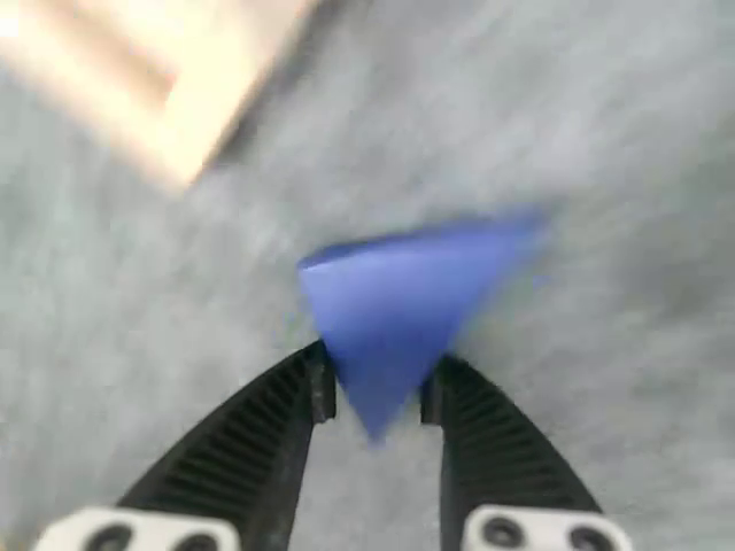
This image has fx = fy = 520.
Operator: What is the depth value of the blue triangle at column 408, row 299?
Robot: Around 10.6 centimeters.
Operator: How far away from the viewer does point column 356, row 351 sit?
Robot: Around 11.5 centimeters.
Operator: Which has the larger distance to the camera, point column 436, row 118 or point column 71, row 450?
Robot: Point column 71, row 450.
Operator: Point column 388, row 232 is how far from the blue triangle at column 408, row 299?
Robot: Around 1.4 centimeters.
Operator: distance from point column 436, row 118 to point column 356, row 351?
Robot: Around 5.2 centimeters.
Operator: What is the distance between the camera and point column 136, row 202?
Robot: Around 10.6 centimeters.
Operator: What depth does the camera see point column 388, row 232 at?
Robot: Around 10.6 centimeters.
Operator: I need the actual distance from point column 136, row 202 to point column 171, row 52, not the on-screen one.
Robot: Around 3.2 centimeters.
